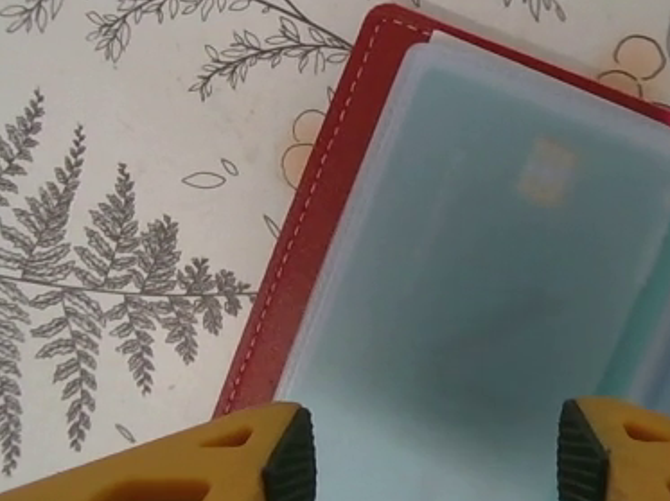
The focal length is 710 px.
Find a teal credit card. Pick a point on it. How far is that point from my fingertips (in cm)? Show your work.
Where the fingertips would meet: pixel (437, 436), depth ≈ 9.4 cm
Teal credit card: pixel (525, 219), depth ≈ 12.6 cm
Ahead = object depth − fingertip depth = 12.6 − 9.4 = 3.2 cm
Right of the fingertips ≈ 1.6 cm
Down from the fingertips ≈ -2.7 cm
Total distance = √(ahead² + right² + down²) = √(3.2² + 1.6² + (-2.7)²) = 4.5 cm
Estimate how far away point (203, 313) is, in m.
0.146
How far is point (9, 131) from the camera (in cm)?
15.3
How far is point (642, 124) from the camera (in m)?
0.124
